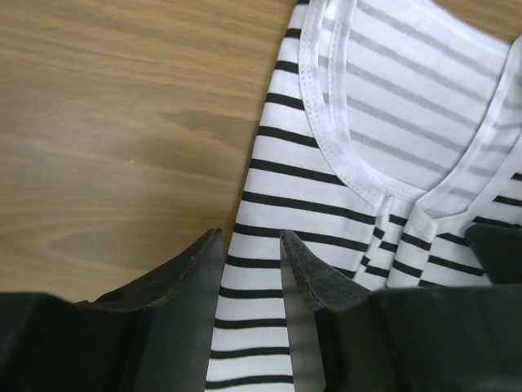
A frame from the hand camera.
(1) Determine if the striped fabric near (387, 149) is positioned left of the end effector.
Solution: no
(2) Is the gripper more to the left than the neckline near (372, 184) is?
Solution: yes
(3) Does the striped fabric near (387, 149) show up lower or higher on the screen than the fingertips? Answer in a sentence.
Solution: The striped fabric near (387, 149) is higher in the image.
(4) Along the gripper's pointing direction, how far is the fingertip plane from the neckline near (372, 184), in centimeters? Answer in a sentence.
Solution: The forward offset of the neckline near (372, 184) from the gripper's fingertips along the approach axis is 5.4cm.
